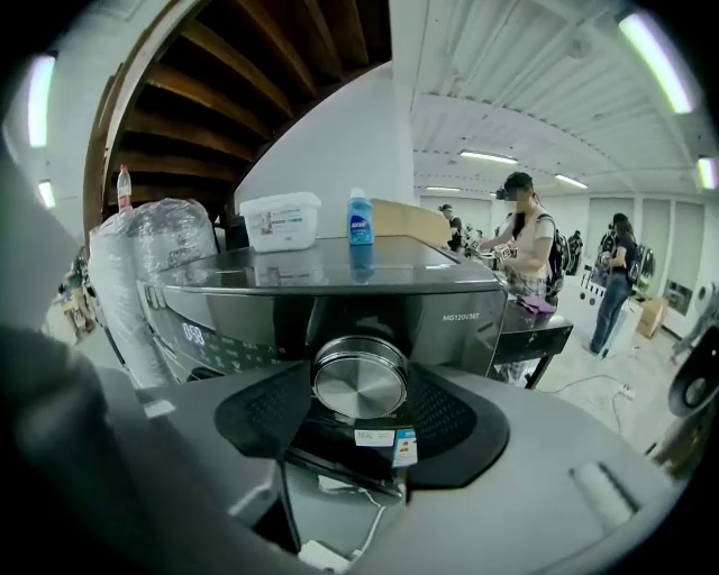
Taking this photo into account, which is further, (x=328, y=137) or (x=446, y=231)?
(x=328, y=137)

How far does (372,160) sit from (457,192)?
461.9cm

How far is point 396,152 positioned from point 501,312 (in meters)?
1.684

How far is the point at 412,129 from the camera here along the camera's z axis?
227.1 cm

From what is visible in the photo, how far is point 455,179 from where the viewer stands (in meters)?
4.245

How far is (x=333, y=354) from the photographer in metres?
0.092

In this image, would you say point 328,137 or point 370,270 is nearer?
point 370,270

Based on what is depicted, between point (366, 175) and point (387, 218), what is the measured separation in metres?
0.768

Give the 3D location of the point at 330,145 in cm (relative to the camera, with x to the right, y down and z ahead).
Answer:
(-26.2, -121.7, 124.5)

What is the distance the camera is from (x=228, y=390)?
4.5 centimetres

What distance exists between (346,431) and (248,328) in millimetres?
135

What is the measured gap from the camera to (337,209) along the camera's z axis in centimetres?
145.4

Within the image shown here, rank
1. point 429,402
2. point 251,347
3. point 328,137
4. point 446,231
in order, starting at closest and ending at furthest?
point 429,402 < point 251,347 < point 446,231 < point 328,137

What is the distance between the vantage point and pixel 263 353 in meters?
0.118

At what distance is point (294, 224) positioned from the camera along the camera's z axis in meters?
0.296

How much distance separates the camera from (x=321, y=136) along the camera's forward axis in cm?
121.1

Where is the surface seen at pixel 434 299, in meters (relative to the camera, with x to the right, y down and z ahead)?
(0.044, 0.010, 0.095)

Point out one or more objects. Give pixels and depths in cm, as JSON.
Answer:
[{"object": "dark washing machine", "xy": [336, 285], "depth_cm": 10.5}]
